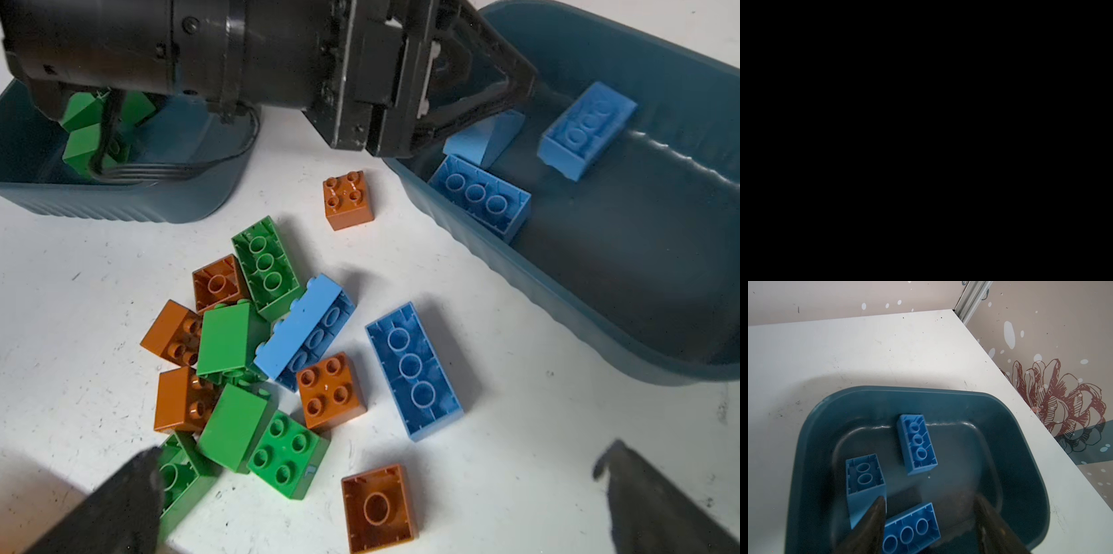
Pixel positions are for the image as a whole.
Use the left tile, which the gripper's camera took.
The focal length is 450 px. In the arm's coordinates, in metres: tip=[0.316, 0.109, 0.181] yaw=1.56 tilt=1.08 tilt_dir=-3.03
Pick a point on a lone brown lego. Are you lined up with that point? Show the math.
Lone brown lego: at (347, 197)
Going straight down, the gripper lands at: (456, 513)
Offset right in the image ≈ -0.058 m
Offset up in the image ≈ 0.181 m
Image right, in the arm's axes = (cos(yaw), sin(yaw)) = (cos(1.56), sin(1.56)) = (0.011, 1.000)
Image up, in the arm's axes = (-sin(yaw), cos(yaw)) = (-1.000, 0.011)
Move = offset right × image right + offset up × image up = -0.058 × (0.011, 1.000) + 0.181 × (-1.000, 0.011) = (-0.182, -0.056) m
New position = tip + move = (0.316, 0.109) + (-0.182, -0.056) = (0.134, 0.053) m
Length of the move = √((-0.182)² + (-0.056)²) = 0.190 m
Lined up (within 0.02 m)? 0.190 ≥ 0.02, so no
